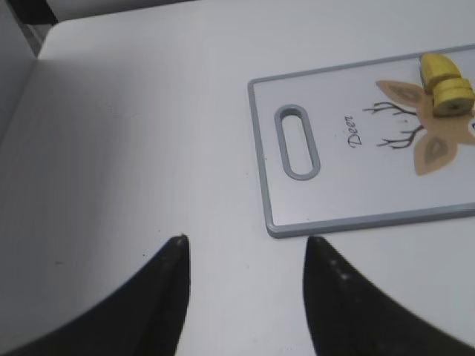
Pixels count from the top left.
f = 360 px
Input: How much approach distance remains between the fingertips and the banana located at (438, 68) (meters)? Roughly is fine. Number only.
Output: 0.32
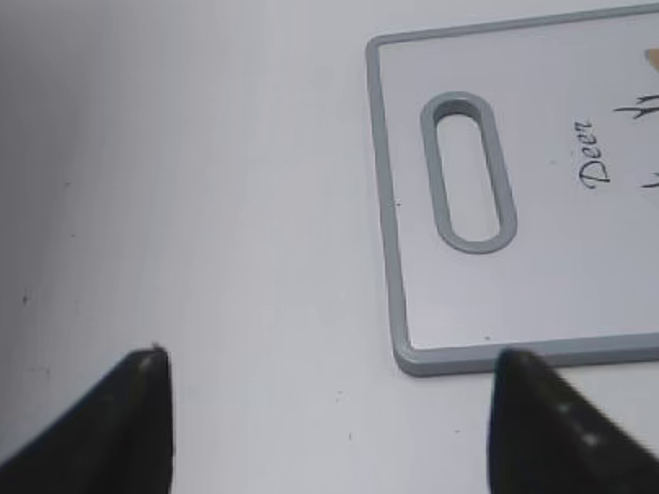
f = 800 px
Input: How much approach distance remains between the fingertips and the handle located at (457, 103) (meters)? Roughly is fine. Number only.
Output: 0.34
